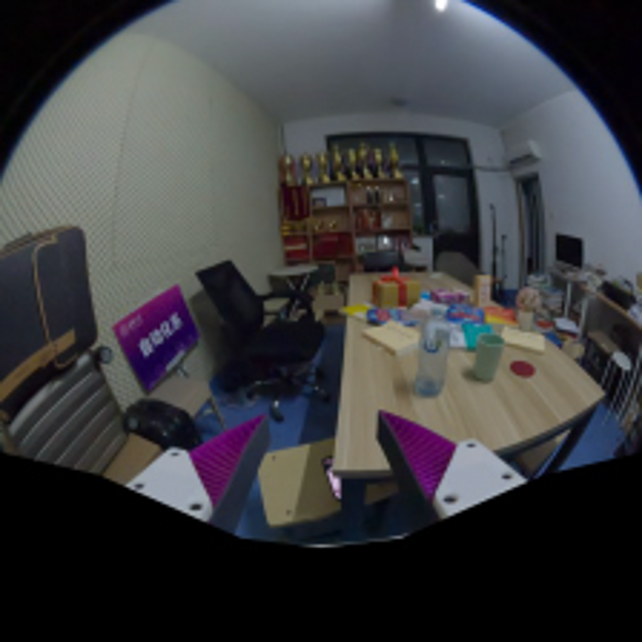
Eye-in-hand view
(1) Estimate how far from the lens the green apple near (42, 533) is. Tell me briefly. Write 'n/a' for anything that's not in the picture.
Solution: n/a
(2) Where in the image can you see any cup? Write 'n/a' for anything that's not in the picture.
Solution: (488, 359)
